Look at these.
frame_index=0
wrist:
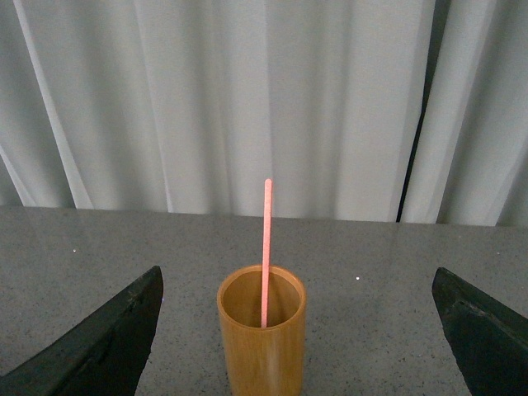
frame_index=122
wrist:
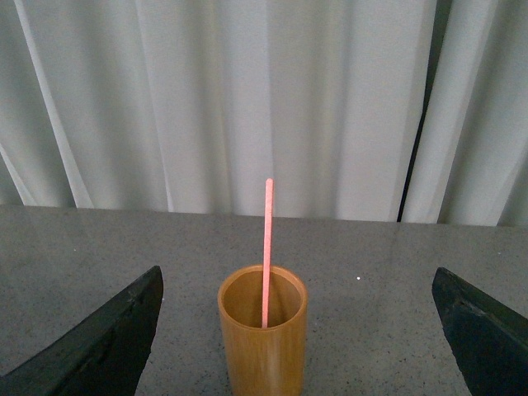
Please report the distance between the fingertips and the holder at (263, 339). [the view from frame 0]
19.0 cm.
